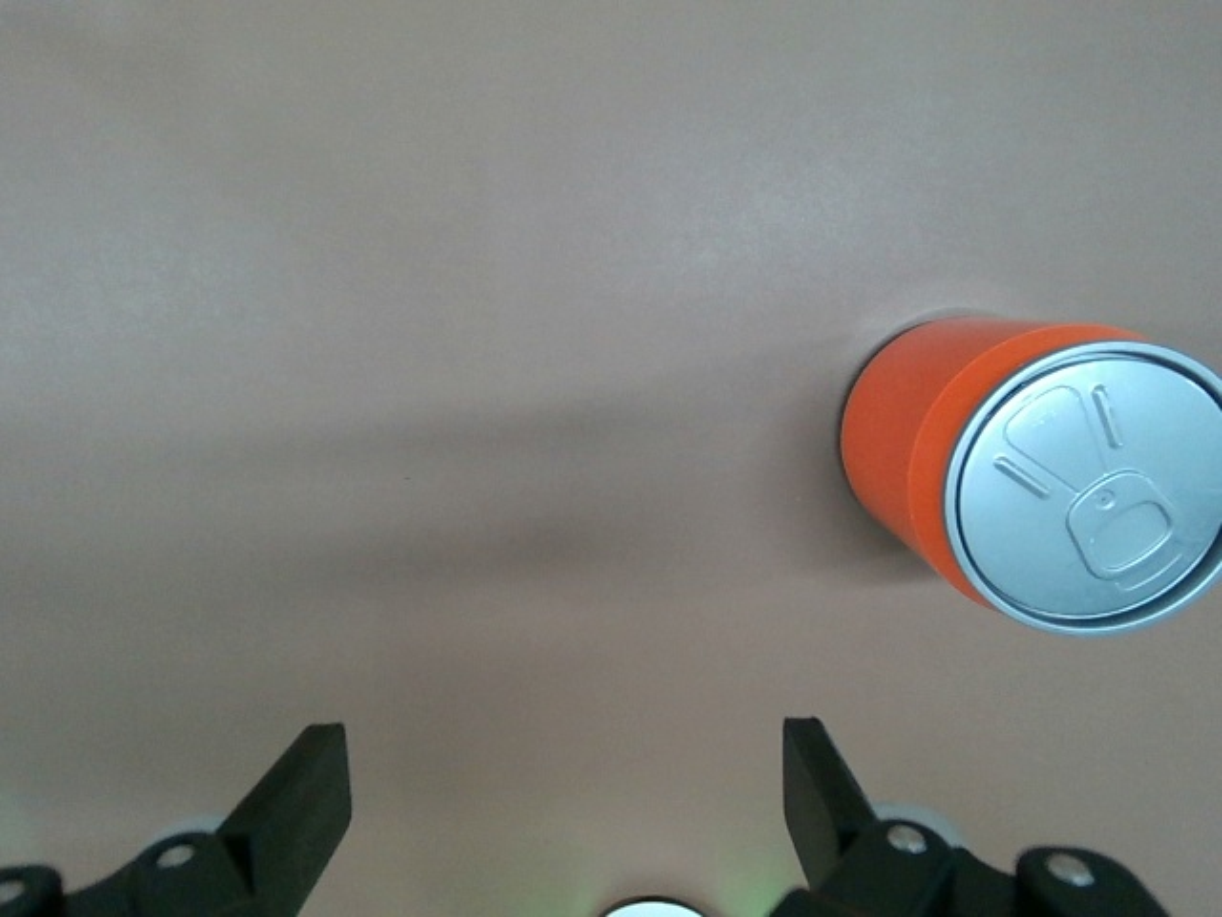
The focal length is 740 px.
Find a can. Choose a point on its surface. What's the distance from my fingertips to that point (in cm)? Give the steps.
Where the fingertips would meet: at (567, 730), depth ~ 16.4 cm
Can: at (1041, 457), depth ~ 40.0 cm
Forward = object depth - fingertip depth = 40.0 - 16.4 = 23.6 cm
Right of the fingertips ~ 24.3 cm
Down from the fingertips ~ -6.2 cm
Distance = sqrt(forward**2 + right**2 + down**2) = sqrt(23.6**2 + 24.3**2 + (-6.2)**2) = 34.4 cm
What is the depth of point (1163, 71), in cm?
53.9
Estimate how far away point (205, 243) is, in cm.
60.3
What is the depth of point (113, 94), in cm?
58.2
